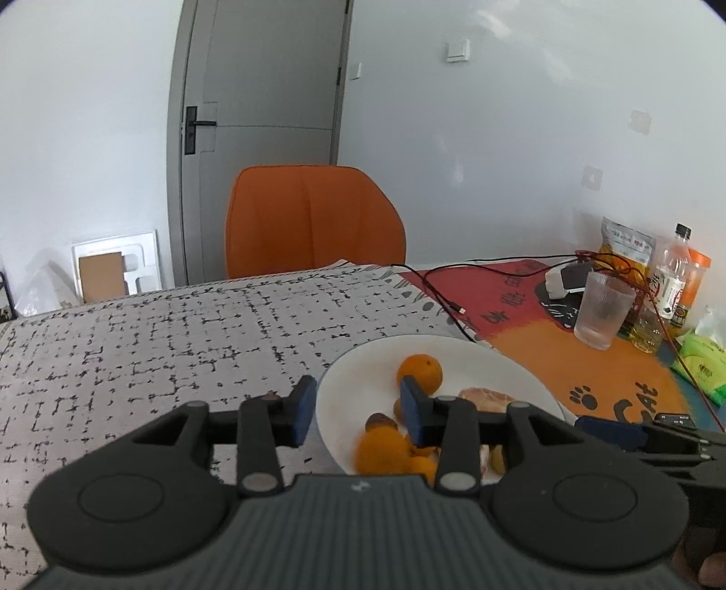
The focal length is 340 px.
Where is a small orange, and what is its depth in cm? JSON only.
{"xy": [422, 367], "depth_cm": 28.8}
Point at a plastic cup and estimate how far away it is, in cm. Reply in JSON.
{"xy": [608, 297], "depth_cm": 39.2}
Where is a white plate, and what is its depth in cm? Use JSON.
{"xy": [359, 385], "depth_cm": 28.5}
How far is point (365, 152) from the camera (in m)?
1.465
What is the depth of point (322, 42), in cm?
136.2
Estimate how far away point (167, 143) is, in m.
1.237
